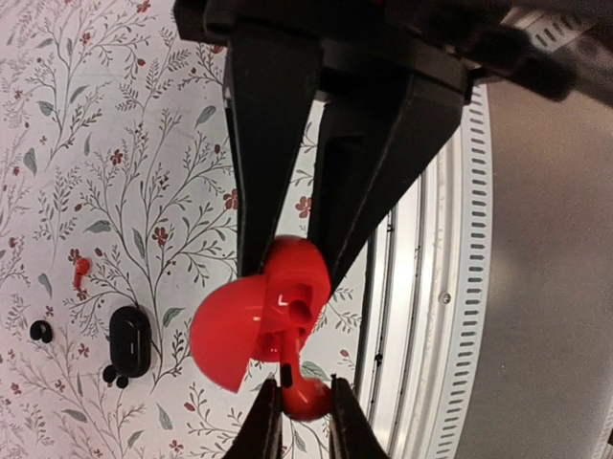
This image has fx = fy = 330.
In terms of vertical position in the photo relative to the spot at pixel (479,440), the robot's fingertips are further up.
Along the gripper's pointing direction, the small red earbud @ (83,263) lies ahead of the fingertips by 15.2 cm.
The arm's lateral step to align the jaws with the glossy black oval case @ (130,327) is 14.9 cm left.
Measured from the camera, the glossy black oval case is 24.5 cm away.
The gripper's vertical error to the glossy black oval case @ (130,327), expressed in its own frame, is 9.8 cm down.
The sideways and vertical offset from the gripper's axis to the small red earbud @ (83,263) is 20.4 cm left and 5.4 cm down.
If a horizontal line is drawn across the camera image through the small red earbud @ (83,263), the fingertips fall below it.
